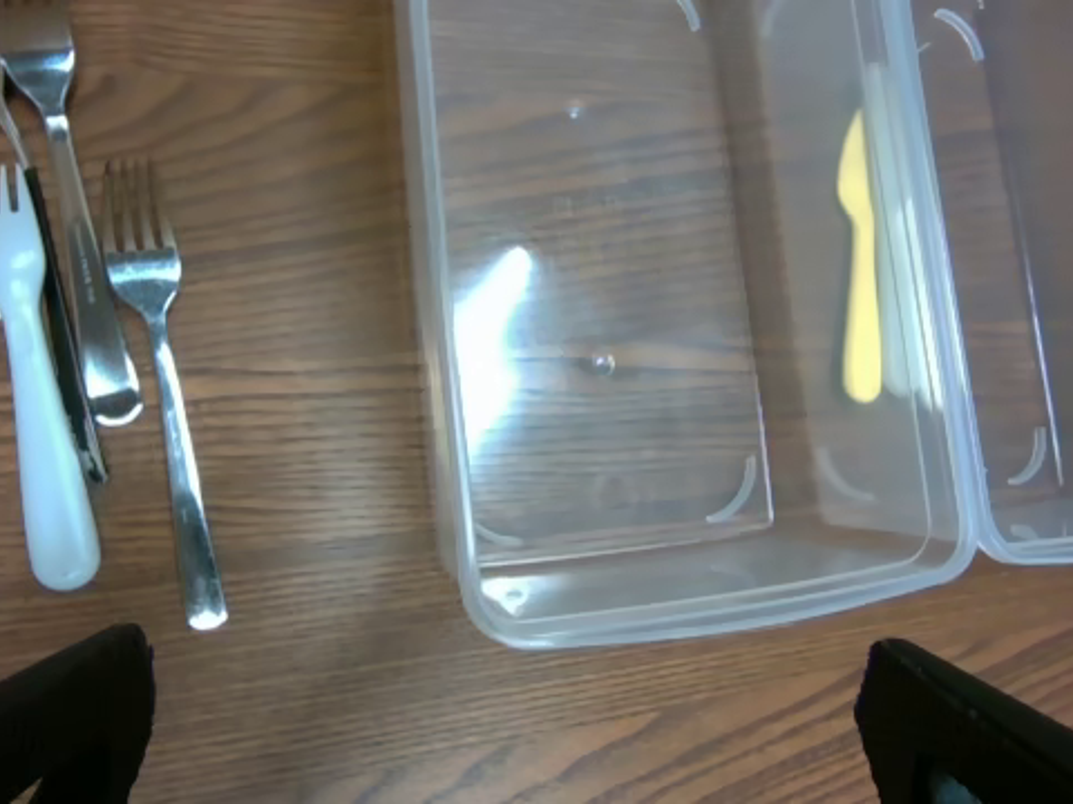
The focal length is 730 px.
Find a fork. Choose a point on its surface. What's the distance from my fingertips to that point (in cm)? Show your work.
Where the fingertips would meet: pixel (501, 661), depth ≈ 9.5 cm
Fork: pixel (141, 264), depth ≈ 27.2 cm
Ahead = object depth - fingertip depth = 27.2 - 9.5 = 17.7 cm
Right of the fingertips ≈ -13.7 cm
Down from the fingertips ≈ -8.7 cm
Total distance = √(ahead² + right² + down²) = √(17.7² + (-13.7)² + (-8.7)²) = 24.0 cm
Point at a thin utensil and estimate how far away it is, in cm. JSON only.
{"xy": [3, 253], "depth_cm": 25.8}
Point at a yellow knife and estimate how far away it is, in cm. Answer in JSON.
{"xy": [857, 320], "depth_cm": 36.8}
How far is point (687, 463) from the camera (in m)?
0.33
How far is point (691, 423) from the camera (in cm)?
33.7
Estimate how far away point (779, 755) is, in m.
0.33
